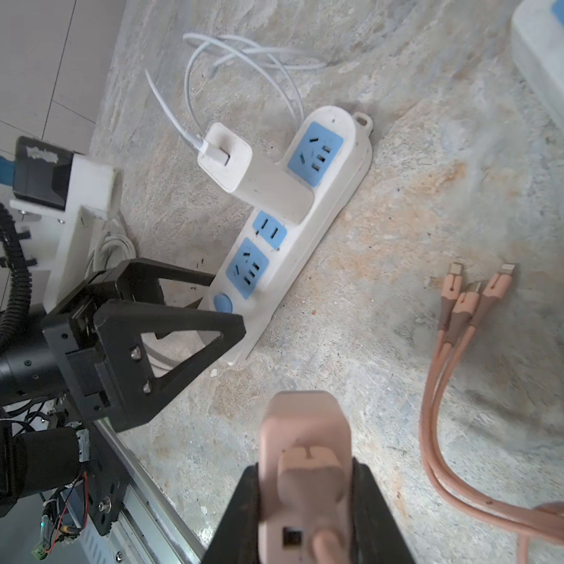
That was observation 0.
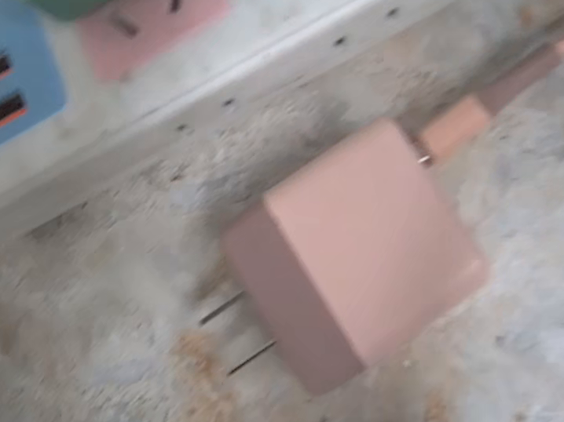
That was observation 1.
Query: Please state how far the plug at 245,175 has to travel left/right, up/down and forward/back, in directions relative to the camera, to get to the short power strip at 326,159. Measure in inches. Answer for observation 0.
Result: 1.9 inches right, 0.9 inches up, 1.4 inches forward.
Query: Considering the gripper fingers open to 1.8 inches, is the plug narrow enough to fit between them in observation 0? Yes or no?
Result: Yes.
